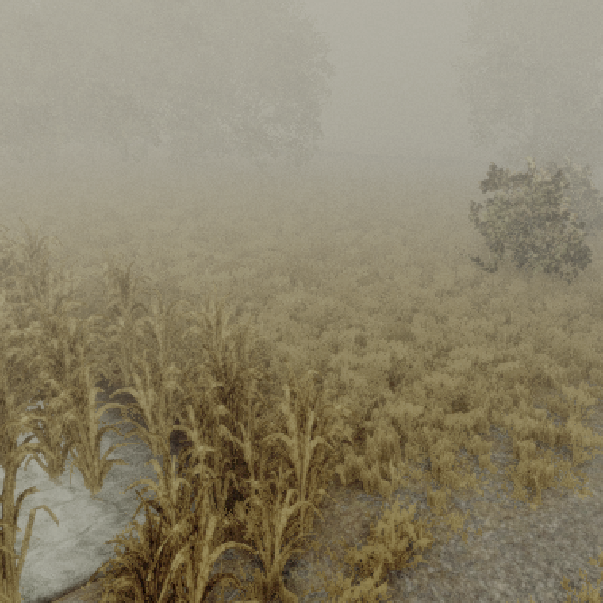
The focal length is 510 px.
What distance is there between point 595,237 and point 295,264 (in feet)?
48.5

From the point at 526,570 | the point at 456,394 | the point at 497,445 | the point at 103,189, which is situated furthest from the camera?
the point at 103,189

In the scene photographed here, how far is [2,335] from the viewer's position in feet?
25.2

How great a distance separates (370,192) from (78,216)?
15583 millimetres

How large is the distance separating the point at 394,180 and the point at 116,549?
3304cm

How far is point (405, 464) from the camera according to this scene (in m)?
7.38

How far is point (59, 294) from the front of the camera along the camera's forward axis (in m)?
10.7

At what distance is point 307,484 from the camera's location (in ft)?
19.3

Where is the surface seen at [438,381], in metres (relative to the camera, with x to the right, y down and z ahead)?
(2.38, 1.33, 8.67)

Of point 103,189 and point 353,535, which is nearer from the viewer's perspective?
point 353,535

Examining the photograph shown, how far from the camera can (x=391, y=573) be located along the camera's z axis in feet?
18.7

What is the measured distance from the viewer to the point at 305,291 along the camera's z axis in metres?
13.7

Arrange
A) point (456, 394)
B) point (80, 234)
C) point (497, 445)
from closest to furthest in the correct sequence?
point (497, 445), point (456, 394), point (80, 234)

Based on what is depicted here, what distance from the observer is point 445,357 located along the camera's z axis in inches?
403

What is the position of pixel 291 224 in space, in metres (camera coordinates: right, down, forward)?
(-0.32, -3.16, 20.41)

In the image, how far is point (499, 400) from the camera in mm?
8970

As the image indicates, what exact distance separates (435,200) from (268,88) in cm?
1283

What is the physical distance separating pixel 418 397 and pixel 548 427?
2.07 metres

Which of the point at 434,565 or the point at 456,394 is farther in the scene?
the point at 456,394

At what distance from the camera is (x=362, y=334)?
36.0 feet

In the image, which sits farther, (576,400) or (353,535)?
(576,400)

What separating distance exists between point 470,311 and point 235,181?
19464mm

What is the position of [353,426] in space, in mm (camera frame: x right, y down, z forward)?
(827, 1809, 7895)
